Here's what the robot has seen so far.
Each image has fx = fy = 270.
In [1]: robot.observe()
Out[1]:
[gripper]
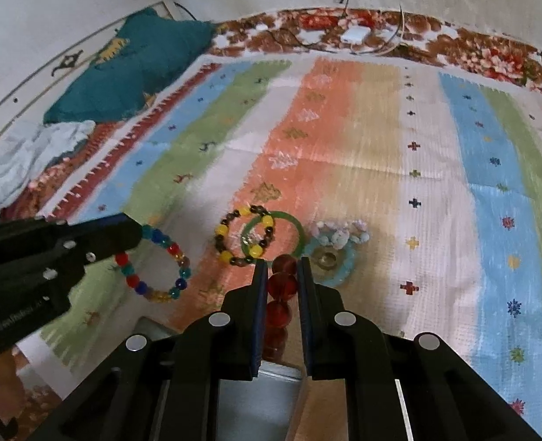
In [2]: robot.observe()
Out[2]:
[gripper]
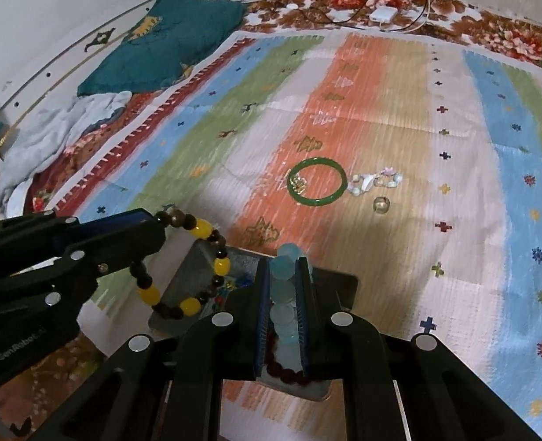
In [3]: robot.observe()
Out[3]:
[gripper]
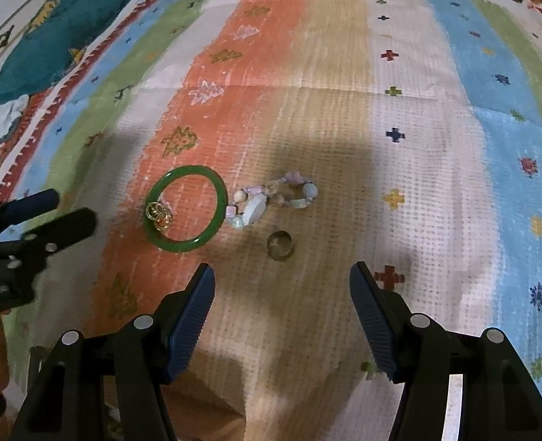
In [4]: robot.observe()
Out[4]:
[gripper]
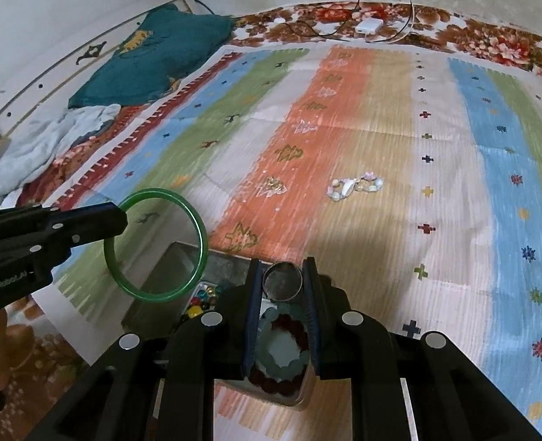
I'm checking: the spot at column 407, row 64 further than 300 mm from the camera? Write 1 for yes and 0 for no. 1
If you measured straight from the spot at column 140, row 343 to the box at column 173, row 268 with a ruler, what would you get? Best guess: 158 mm.
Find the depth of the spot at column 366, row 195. 297 mm from the camera.
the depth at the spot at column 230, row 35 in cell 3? Roughly 302 mm.
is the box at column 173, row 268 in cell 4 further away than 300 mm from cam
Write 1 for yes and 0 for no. 0
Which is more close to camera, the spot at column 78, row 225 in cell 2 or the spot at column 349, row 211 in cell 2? That's the spot at column 78, row 225 in cell 2.
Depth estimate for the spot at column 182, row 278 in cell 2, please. The spot at column 182, row 278 in cell 2 sits about 207 mm away.
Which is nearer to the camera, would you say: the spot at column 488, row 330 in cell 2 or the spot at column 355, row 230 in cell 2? The spot at column 488, row 330 in cell 2 sits closer.
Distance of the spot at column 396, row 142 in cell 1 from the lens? I'd say 376 mm.
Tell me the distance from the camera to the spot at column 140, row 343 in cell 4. Looks like 66 mm.
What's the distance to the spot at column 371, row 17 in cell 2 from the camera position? I'd estimate 639 mm.
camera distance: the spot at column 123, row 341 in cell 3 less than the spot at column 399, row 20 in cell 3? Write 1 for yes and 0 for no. 1
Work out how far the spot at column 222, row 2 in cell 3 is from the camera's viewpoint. It's roughly 359 mm from the lens.
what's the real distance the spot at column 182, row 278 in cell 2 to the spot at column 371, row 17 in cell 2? I'd say 900 mm.
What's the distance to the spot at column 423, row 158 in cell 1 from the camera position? Looks like 344 mm.
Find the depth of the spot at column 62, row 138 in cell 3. Roughly 301 mm from the viewpoint.
